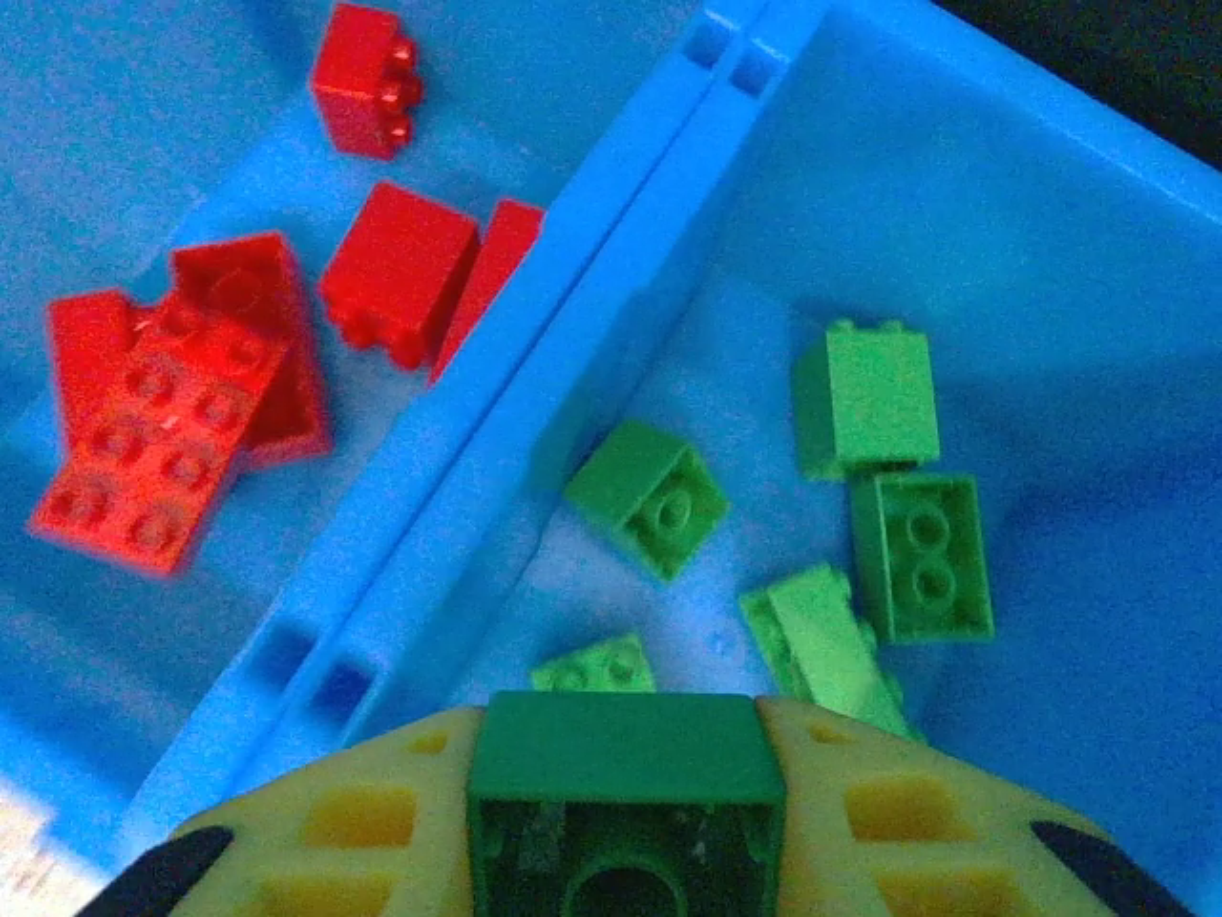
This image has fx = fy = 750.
> To wedge a folded napkin into the gap between the green brick at (919, 543) and the green lego at (642, 488), which side of the green lego at (642, 488) should it go against, from the camera's view: left or right? Answer in JSON.
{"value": "right"}
> If this image had been mistakenly mirrored left-to-right, on which side of the green lego at (642, 488) would the green brick at (919, 543) appear, right or left? Answer in JSON.
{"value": "left"}
